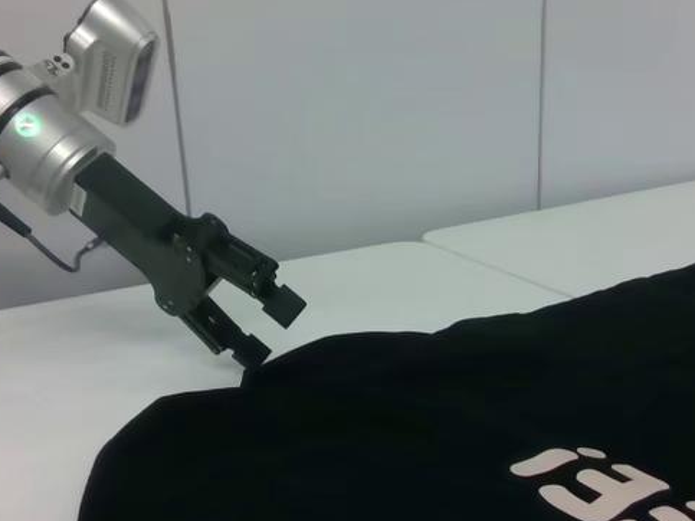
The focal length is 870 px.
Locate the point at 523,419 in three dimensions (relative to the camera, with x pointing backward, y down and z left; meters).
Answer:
(-0.464, 0.085, -0.094)

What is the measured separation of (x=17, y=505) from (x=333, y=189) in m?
0.53

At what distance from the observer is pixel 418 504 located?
38.9cm

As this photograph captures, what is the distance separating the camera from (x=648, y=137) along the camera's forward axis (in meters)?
1.03

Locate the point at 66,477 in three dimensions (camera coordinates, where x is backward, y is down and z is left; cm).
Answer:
(-45.0, 11.1, 14.4)

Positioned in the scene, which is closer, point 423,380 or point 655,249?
point 423,380

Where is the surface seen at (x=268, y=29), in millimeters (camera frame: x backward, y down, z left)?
(-826, -217, 74)

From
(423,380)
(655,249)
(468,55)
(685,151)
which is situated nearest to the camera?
(423,380)

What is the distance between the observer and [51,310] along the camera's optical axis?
0.72 m

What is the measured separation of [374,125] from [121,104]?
13.74 inches

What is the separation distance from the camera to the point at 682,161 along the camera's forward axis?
1.06m

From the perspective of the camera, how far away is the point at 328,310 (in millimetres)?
681

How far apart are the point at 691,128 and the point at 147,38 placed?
72.3 cm

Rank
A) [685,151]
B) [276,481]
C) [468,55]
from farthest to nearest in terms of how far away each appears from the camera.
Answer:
[685,151] > [468,55] > [276,481]

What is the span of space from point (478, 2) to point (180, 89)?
0.32 m

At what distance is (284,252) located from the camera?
0.89 meters

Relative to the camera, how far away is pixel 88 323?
68.3 centimetres

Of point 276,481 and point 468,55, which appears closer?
point 276,481

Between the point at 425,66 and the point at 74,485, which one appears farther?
the point at 425,66

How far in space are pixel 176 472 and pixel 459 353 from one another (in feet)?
0.66

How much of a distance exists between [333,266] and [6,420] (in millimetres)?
349

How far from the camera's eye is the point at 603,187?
102.5 cm

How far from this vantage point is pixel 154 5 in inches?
30.94
